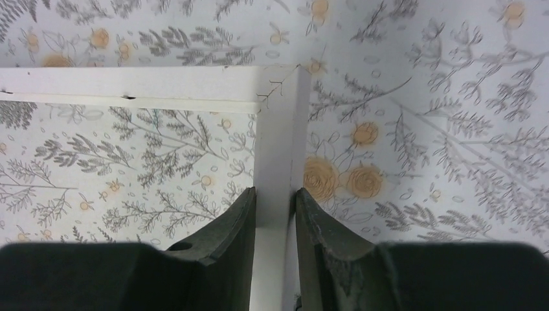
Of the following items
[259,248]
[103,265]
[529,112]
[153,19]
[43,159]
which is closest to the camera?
[103,265]

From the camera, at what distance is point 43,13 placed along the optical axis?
261 mm

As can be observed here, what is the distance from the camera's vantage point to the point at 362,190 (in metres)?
0.231

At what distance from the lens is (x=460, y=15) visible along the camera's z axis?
0.204 meters

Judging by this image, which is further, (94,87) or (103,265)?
(94,87)

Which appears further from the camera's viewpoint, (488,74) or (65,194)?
(65,194)

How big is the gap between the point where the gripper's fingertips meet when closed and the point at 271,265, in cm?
3.9

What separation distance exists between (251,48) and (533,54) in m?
0.209

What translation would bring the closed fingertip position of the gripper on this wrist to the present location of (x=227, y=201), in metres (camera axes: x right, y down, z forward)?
(-0.044, 0.020, 0.103)

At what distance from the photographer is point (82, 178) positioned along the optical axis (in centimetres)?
27.5

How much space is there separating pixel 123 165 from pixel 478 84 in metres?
0.309

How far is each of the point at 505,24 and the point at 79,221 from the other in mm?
408

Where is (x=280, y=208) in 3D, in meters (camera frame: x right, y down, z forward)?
(0.002, 0.025, 0.142)

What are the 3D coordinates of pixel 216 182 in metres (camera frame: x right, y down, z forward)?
(-0.054, 0.021, 0.252)

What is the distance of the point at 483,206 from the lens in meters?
0.217

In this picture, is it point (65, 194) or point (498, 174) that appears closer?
point (498, 174)

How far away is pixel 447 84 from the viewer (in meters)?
0.211

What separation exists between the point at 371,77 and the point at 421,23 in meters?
0.052

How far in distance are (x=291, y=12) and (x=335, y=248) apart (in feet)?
0.682

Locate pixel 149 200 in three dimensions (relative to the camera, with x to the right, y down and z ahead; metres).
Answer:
(-0.121, 0.040, 0.265)

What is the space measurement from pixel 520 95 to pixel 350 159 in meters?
0.131

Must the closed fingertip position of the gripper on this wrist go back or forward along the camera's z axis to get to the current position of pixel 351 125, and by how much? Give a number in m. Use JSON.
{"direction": "forward", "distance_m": 0.077}

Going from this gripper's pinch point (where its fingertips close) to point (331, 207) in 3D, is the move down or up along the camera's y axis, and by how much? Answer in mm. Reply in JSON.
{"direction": "down", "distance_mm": 23}

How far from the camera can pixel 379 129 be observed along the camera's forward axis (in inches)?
8.80

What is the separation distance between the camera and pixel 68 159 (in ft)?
0.902

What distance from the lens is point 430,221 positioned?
8.86 inches

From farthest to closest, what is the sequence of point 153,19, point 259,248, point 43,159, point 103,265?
point 43,159 → point 153,19 → point 259,248 → point 103,265
